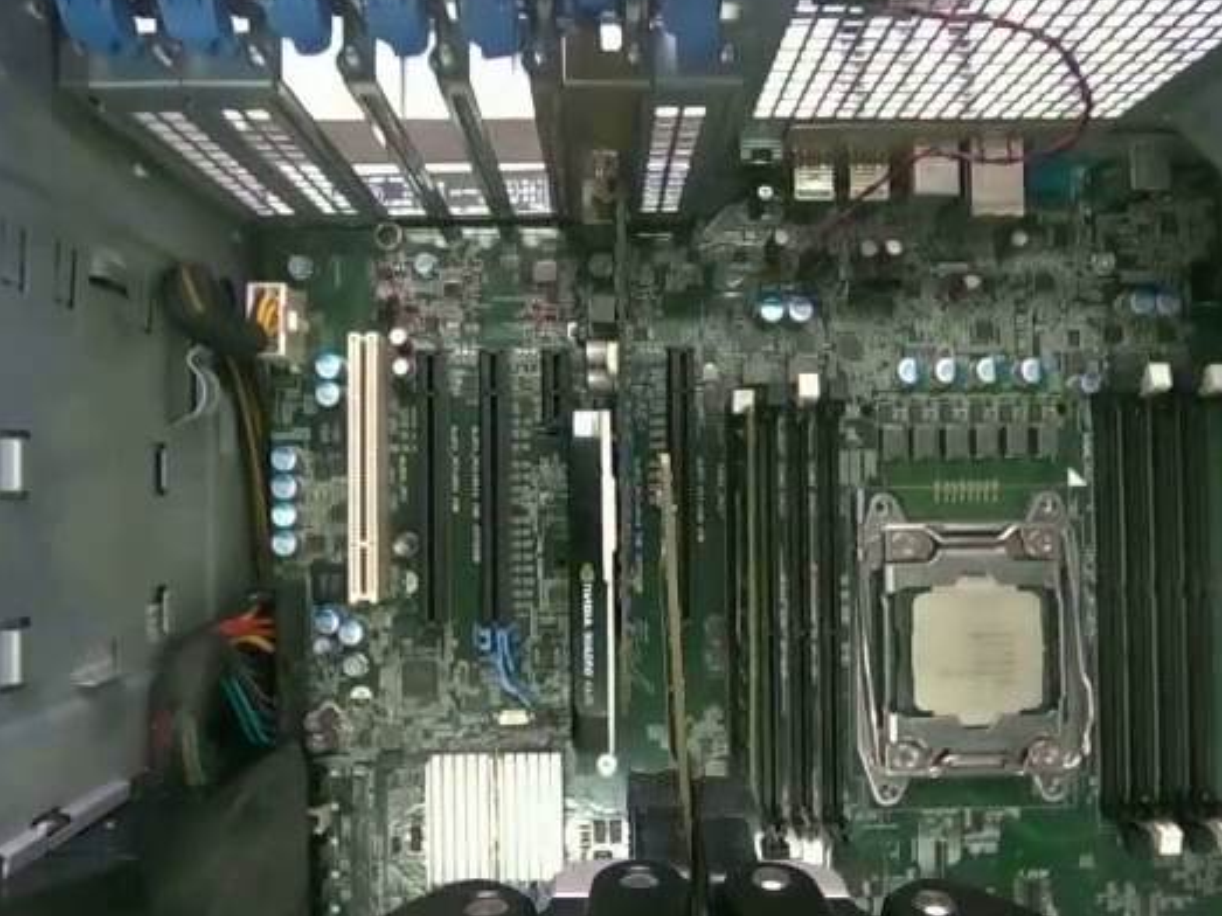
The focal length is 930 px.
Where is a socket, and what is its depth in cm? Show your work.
Pixel: (980, 662)
Edges: (971, 524), (978, 776)
Size in the image = √((978 − 971)² + (776 − 524)²) = 252 px
Real size ≈ 8.3 cm
Depth = focal length × real size / size in the image = 930 × 8.3 / 252 = 30.6 cm
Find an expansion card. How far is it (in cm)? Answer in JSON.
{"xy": [589, 566], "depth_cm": 23.8}
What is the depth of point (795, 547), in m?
0.306
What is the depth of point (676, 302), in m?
0.310
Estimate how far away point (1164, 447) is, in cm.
30.9
